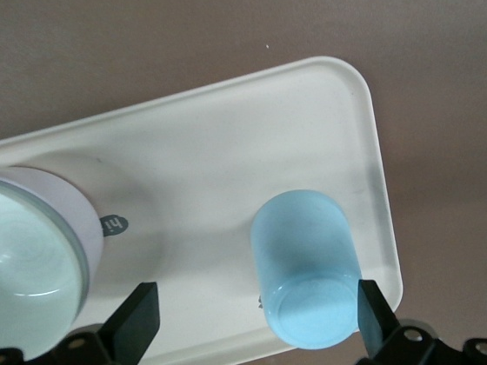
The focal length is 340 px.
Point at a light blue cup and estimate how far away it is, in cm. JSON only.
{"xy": [307, 267], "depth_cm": 17.3}
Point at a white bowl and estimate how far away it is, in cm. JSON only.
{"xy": [43, 260], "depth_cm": 23.0}
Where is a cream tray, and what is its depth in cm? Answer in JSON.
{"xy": [370, 121], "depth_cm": 23.6}
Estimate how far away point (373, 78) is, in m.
0.230
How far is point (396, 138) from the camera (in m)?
0.243
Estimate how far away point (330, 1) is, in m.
0.213
